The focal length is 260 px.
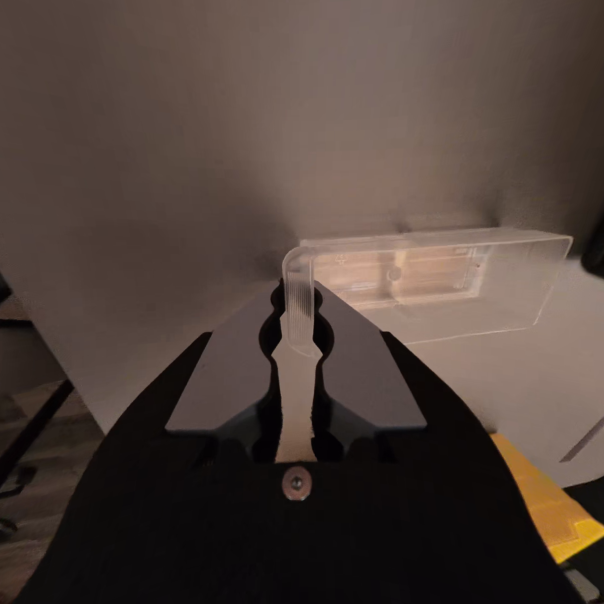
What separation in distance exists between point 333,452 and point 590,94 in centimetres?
30.1

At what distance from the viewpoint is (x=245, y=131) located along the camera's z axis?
4.64 inches

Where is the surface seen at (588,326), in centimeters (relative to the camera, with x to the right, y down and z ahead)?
(26.7, 2.3, 24.3)

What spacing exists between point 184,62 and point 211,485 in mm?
143

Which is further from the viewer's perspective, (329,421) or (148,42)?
(148,42)

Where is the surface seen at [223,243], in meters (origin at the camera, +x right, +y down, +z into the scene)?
(-0.043, -0.032, 0.141)

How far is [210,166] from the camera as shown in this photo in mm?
122

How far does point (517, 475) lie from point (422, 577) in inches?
13.23

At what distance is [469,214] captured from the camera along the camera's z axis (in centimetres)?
16.1

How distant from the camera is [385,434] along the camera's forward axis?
63mm

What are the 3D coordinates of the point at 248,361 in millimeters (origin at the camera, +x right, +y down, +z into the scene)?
(-17, 19, 83)

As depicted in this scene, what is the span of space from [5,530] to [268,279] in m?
2.30

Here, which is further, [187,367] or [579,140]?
[579,140]

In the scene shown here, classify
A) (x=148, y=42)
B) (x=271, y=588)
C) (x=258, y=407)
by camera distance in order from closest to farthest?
(x=271, y=588)
(x=258, y=407)
(x=148, y=42)

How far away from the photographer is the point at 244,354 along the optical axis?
0.09 metres

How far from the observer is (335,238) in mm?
152

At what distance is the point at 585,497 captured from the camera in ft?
2.10

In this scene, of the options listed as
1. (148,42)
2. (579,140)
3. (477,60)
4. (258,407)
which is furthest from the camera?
(579,140)

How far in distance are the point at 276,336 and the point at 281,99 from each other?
10.3 cm

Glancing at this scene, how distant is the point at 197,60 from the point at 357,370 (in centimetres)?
13.3

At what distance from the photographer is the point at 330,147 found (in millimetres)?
127

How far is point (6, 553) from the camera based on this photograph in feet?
4.91

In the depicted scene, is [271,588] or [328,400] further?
[328,400]
